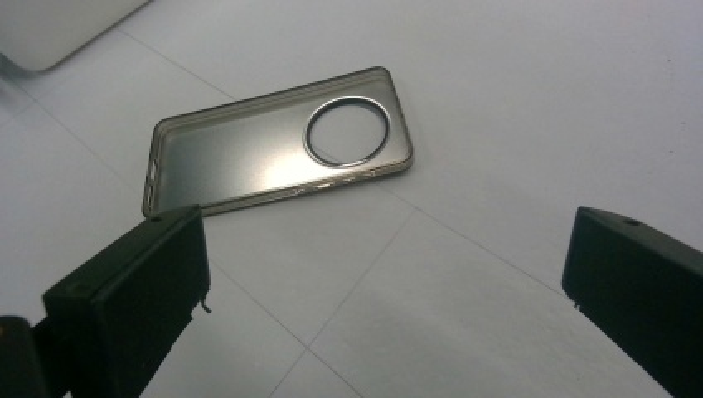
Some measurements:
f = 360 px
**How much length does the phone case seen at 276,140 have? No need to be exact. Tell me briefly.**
Maybe 173 mm.

